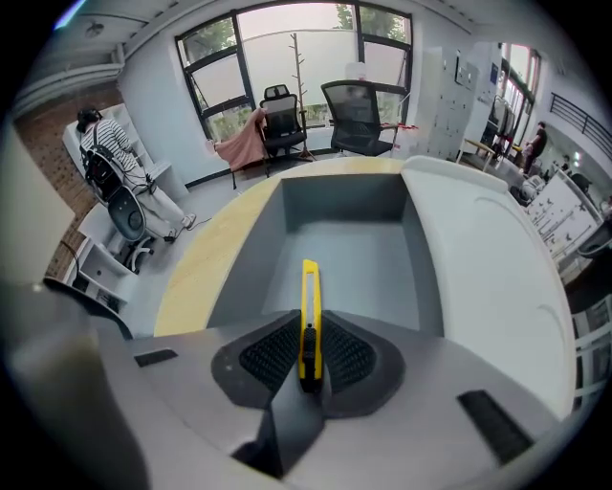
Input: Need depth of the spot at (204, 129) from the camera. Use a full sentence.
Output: The z-distance from the camera to the spot at (204, 129) is 1.82 m.
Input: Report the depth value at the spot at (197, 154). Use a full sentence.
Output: Relative to the camera, the spot at (197, 154) sits at a depth of 1.94 m.
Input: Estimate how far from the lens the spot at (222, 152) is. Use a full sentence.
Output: From the viewpoint of this photo, the spot at (222, 152) is 1.46 m away.
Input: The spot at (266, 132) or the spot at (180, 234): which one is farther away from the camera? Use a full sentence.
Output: Given the spot at (266, 132) and the spot at (180, 234), the farther one from the lens is the spot at (266, 132).
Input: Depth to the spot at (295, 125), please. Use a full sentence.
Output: The spot at (295, 125) appears at a camera distance of 1.77 m.
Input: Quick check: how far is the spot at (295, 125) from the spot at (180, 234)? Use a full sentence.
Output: Measured point to point, the spot at (295, 125) and the spot at (180, 234) are 2.16 m apart.
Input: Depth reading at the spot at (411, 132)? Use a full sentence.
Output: By my estimate, the spot at (411, 132) is 1.63 m from the camera.
